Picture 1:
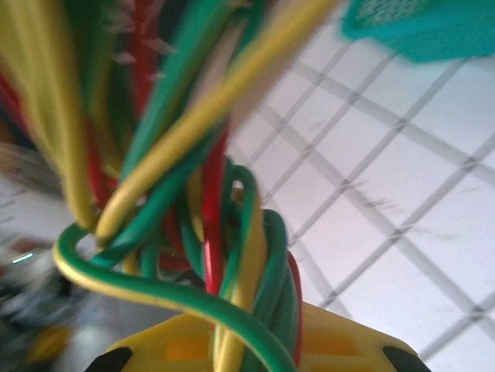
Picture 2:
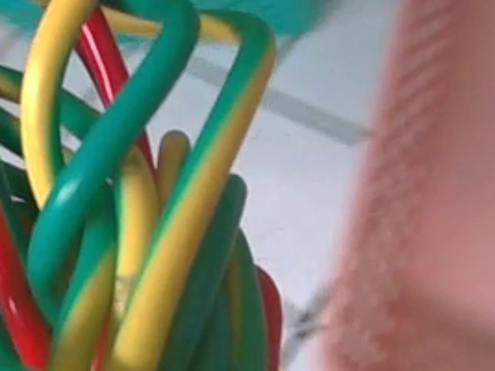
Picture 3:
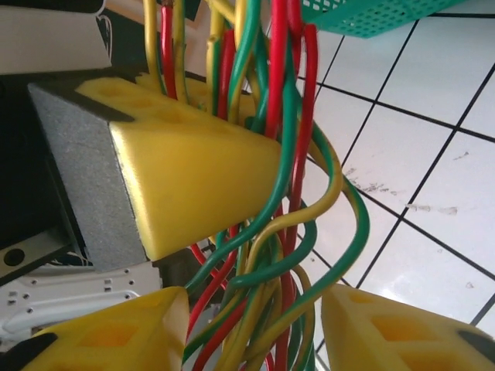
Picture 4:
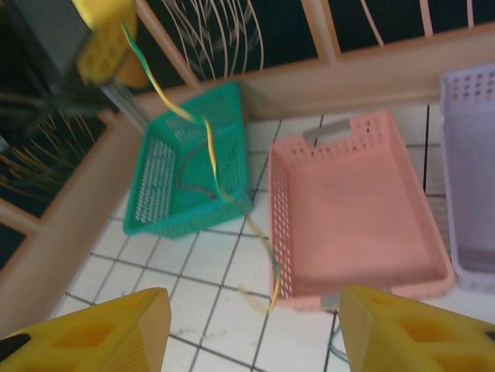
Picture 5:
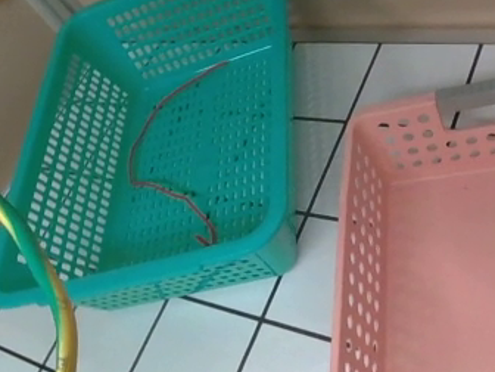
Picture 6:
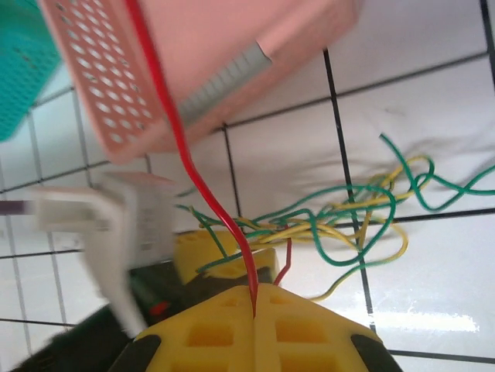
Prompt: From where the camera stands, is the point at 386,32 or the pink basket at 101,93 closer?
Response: the point at 386,32

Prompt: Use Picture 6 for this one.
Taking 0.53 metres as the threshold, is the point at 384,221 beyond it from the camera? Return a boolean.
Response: false

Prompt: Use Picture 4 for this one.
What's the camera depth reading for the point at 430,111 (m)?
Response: 0.548 metres

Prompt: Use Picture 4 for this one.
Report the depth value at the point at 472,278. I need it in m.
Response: 0.311 metres

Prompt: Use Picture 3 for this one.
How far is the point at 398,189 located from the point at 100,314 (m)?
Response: 0.320 metres

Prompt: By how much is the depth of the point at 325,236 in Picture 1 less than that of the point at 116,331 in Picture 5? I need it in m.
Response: 0.115 metres

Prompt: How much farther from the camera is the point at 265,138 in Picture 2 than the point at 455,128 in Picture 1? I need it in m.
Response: 0.074 metres

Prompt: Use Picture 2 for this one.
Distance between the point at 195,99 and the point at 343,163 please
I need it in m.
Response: 0.102 metres

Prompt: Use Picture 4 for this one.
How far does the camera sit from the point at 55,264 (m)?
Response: 0.749 metres

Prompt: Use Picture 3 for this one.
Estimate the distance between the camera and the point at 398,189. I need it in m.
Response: 0.324 metres

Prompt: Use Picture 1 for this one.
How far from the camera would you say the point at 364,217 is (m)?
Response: 0.381 metres

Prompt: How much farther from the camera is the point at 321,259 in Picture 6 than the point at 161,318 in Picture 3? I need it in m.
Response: 0.179 metres

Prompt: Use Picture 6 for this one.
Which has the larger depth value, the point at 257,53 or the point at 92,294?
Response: the point at 92,294

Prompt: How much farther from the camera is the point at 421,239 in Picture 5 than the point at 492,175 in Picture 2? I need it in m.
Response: 0.061 metres

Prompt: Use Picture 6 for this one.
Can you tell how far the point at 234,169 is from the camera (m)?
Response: 0.280 metres

